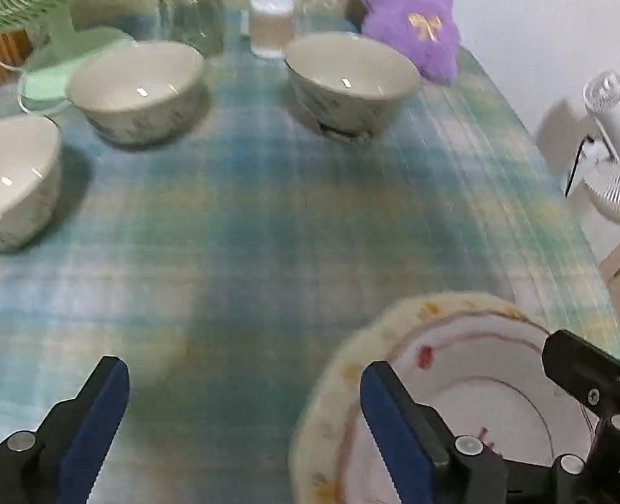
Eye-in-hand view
1. Report the depth value at the spot at pixel (x=225, y=450). Reply in plain English.
About 8.0 in from the camera.
2. Can you measure the spot at pixel (x=524, y=156) to the spot at pixel (x=310, y=179)? Reply in plain English.
About 10.7 in apart.
3. Give me the direct distance from the spot at pixel (x=393, y=389) to the spot at pixel (x=310, y=315). Reply in plain English.
Estimated: 6.4 in.
4. If I'm looking through this camera, how far away is the spot at pixel (x=393, y=389)? Reply in plain English.
I'd estimate 3.9 in.
5. the camera and the spot at pixel (x=524, y=156) less than 9 in apart? (Y/N)
N
6. distance from camera to the spot at pixel (x=331, y=383)? Reply in plain English.
7.7 in from the camera.
7. From the camera, how far is the spot at pixel (x=310, y=315)? Reply in plain English.
It's 10.2 in away.
8. How much is the distance from the spot at pixel (x=450, y=171) to the spot at pixel (x=225, y=450)? Reply in plain English.
Around 12.3 in.
